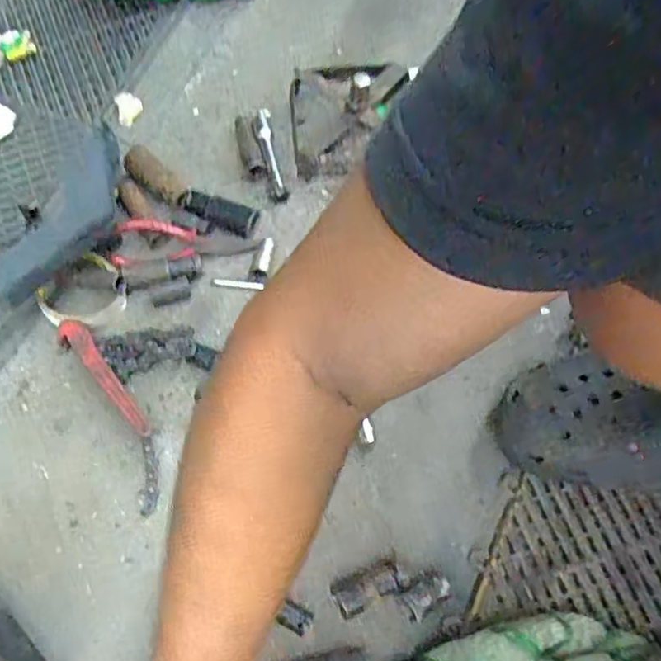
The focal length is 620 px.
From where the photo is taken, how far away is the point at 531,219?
0.717 feet

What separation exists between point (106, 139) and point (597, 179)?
59.8cm

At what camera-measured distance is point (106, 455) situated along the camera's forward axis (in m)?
0.53

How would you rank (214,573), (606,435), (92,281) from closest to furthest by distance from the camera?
(214,573) < (606,435) < (92,281)

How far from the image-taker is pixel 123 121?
70.0cm

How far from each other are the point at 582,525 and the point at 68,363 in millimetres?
474

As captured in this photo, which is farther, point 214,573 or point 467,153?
point 214,573

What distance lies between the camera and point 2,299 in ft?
1.68

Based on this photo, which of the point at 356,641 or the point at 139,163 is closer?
the point at 356,641

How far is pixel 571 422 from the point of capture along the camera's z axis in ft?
1.73

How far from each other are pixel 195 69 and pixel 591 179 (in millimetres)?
649

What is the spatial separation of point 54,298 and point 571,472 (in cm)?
49.2

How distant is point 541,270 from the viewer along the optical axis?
0.709 feet

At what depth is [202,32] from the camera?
766mm

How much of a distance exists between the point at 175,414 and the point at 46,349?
0.475 feet

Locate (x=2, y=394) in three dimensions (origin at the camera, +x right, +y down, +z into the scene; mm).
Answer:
(-312, 60, 546)

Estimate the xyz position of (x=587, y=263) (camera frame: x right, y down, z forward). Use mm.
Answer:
(78, -18, 213)

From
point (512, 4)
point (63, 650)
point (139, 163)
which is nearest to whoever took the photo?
point (512, 4)

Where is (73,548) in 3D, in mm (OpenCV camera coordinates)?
(-224, 188, 487)

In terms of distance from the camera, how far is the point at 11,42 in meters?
0.73

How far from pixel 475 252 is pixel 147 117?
0.58 meters

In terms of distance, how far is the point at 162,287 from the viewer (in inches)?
24.01

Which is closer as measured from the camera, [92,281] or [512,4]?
[512,4]
